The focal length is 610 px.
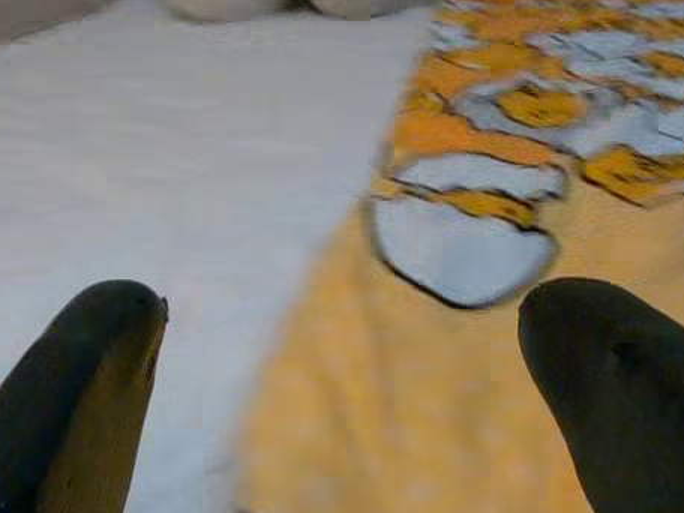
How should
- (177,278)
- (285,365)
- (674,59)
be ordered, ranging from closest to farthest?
(285,365) → (177,278) → (674,59)

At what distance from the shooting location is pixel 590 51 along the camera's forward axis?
0.85 metres

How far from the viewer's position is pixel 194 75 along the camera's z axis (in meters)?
0.84

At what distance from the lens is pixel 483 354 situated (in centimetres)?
33.4

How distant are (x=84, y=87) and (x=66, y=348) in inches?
33.52

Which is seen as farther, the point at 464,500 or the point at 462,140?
the point at 462,140

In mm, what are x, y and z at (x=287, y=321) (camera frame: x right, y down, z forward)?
(-32, 37, 347)

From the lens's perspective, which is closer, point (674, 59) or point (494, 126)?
point (494, 126)

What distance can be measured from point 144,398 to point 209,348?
0.28 meters

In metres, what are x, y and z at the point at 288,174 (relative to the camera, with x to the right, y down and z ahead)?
(-0.051, -0.076, 0.562)

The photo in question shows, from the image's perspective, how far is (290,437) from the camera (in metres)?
0.28

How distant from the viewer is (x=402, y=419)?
11.64 inches

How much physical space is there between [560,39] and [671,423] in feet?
3.07

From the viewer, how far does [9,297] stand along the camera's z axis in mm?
413

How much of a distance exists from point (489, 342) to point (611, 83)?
50.9cm

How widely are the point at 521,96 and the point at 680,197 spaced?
0.833ft

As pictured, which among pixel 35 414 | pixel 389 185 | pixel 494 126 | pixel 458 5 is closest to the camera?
pixel 35 414

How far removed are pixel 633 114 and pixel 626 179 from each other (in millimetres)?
164

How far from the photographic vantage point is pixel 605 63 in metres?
0.79

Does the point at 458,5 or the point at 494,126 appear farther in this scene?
the point at 458,5

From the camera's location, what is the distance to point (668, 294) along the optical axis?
0.38 meters

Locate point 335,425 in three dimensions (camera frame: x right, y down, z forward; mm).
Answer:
(-4, 80, 290)

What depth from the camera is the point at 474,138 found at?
23.46 inches
